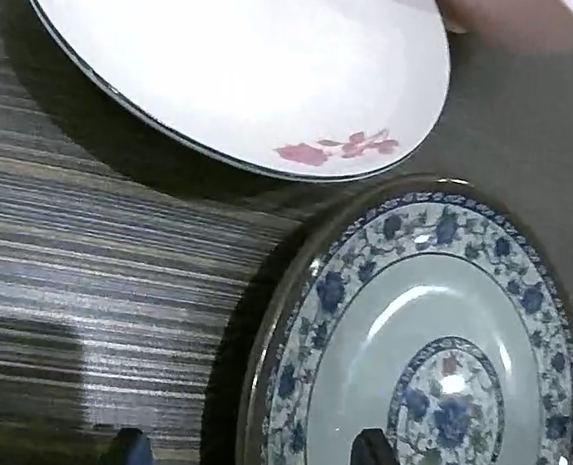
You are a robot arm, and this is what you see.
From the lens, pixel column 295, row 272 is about 14.9 centimeters away.
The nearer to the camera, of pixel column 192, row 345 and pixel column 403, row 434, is pixel column 192, row 345.
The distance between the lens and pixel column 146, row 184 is 15.7 centimeters.
